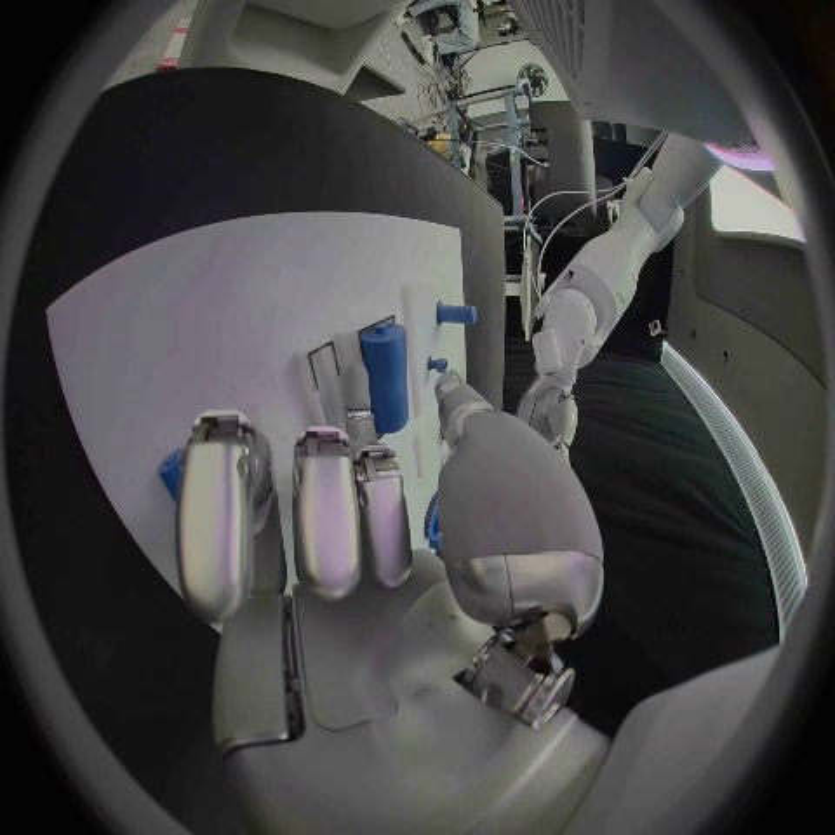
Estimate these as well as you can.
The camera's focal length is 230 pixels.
Query: In this picture, how far from the camera is the long blue block near (388,369)?
Result: About 15.3 centimetres.
